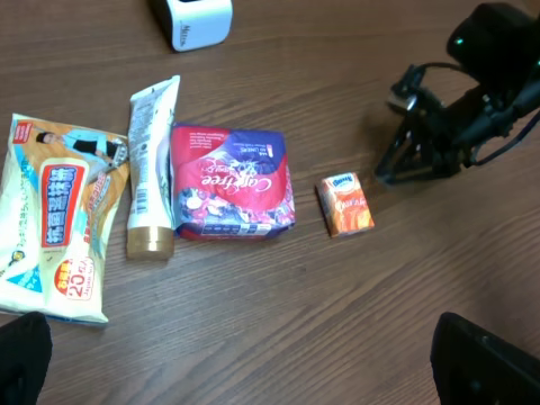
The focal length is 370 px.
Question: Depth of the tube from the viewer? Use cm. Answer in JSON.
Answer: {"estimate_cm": 35.8}

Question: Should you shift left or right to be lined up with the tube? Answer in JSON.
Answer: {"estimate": "left"}

